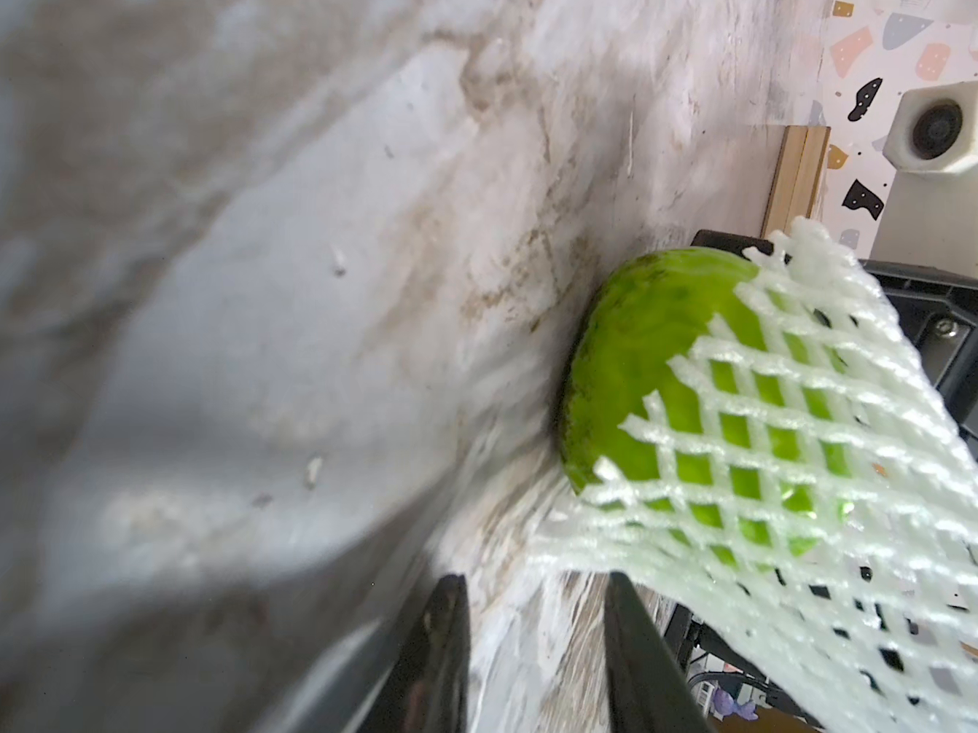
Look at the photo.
[request] What's the remaining forward stroke to the sleeved custard apple at (653, 351) (m)? Tell me briefly.
[reply] The sleeved custard apple at (653, 351): 0.026 m.
[request] To aim at the sleeved custard apple at (653, 351), where should the TCP go, across and up or down (m)? Answer in a sentence.
[reply] Move the gripper 0.023 m to the right and 0.037 m up.
